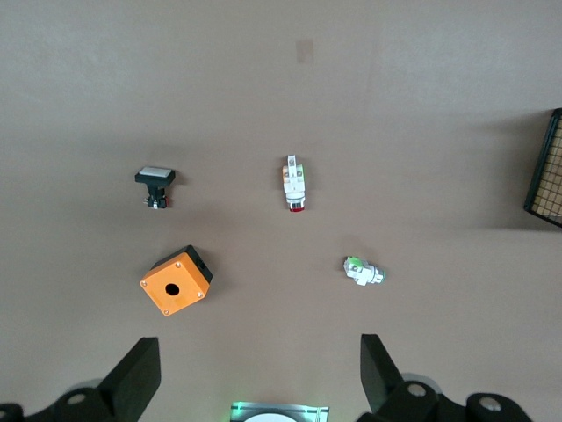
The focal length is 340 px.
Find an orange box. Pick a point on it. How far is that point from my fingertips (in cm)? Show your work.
Where the fingertips would meet: pixel (262, 343), depth ≈ 16.4 cm
Orange box: pixel (176, 283), depth ≈ 51.2 cm
Forward = object depth - fingertip depth = 51.2 - 16.4 = 34.8 cm
Right of the fingertips ≈ -15.1 cm
Down from the fingertips ≈ 4.1 cm
Straight-line distance = √(forward² + right² + down²) = √(34.8² + (-15.1)² + 4.1²) = 38.2 cm
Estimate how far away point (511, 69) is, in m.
0.472
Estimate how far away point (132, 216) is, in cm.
54.6
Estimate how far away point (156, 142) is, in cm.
50.8
